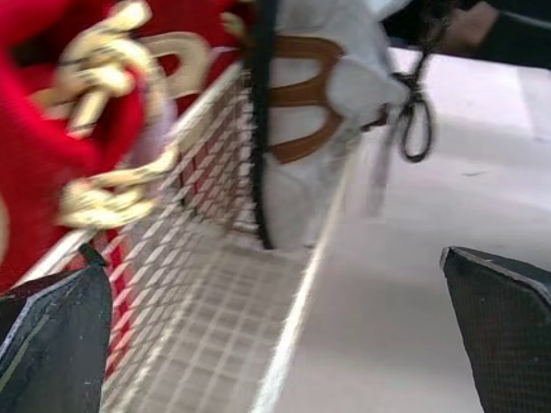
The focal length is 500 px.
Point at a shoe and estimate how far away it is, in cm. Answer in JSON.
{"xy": [323, 85], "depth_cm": 22.9}
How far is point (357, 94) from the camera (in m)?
0.230
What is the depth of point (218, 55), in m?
0.236
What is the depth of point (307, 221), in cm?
29.4
